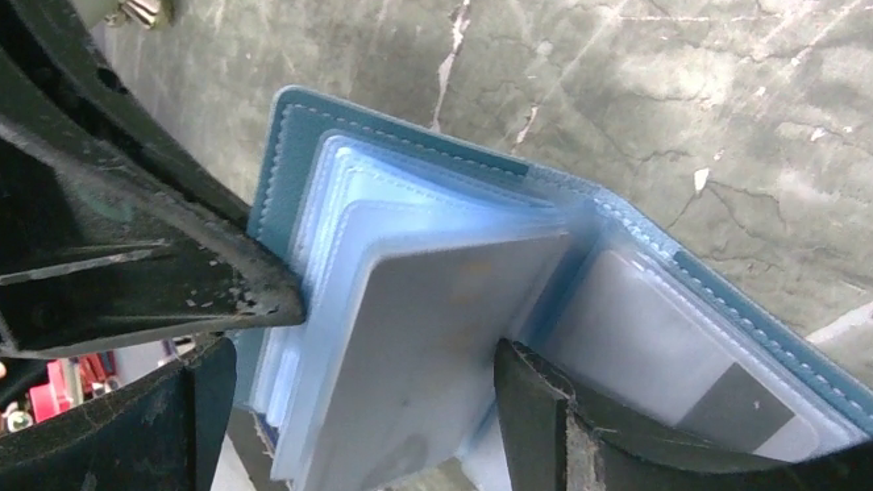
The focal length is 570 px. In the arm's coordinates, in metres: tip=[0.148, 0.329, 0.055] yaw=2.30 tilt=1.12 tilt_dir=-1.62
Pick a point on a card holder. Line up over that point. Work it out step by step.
Card holder: pixel (393, 204)
Where the gripper would land: (488, 326)
Offset right in the picture ≈ 0.023 m, after correcting for the viewing angle (in raw pixels, the point is left of the landing spot)
Offset up in the picture ≈ 0.040 m
Picture right, in the arm's axes = (cos(yaw), sin(yaw)) = (cos(2.30), sin(2.30)) = (-0.666, 0.746)
Picture up, in the arm's axes = (-sin(yaw), cos(yaw)) = (-0.746, -0.666)
Move = offset right × picture right + offset up × picture up = 0.023 × (-0.666, 0.746) + 0.040 × (-0.746, -0.666) = (-0.045, -0.009) m
New position = tip + move = (0.148, 0.329) + (-0.045, -0.009) = (0.103, 0.320) m
Length of the move = √((-0.045)² + (-0.009)²) = 0.046 m
Lined up already (within 0.02 m)? 0.046 ≥ 0.02, so no
